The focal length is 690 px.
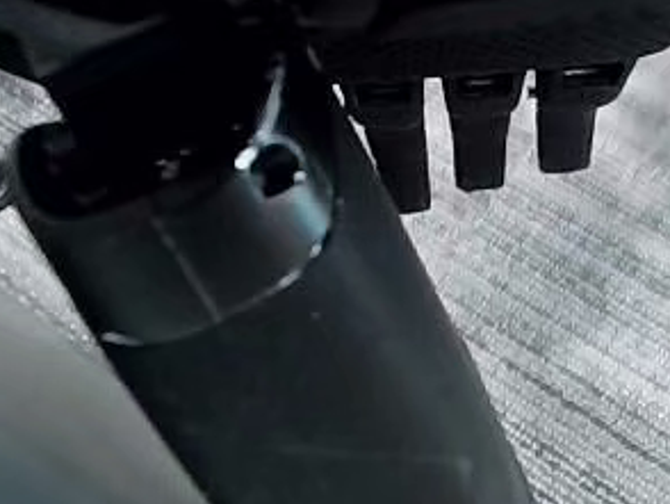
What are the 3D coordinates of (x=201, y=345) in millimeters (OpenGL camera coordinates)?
(-11, -8, -62)

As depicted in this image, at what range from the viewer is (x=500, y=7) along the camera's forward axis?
62 mm

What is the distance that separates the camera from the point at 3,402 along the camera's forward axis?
0.310 ft

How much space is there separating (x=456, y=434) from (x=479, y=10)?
0.146 feet

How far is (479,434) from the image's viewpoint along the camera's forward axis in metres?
0.079

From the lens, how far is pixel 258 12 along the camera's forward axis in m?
0.060

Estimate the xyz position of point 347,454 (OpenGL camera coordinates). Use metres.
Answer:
(0.002, -0.021, -0.071)

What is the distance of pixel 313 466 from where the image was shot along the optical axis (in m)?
0.071

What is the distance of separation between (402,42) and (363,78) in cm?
1.1

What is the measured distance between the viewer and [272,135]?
0.057 m

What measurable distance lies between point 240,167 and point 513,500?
0.184ft

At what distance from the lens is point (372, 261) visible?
65 mm

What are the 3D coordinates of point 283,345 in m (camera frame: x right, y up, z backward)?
(-0.004, -0.008, -0.064)

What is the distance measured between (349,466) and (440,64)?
0.044 m

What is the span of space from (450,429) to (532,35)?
43 millimetres

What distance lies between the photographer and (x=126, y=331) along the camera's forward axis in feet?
0.202

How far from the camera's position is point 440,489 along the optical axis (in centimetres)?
7.7
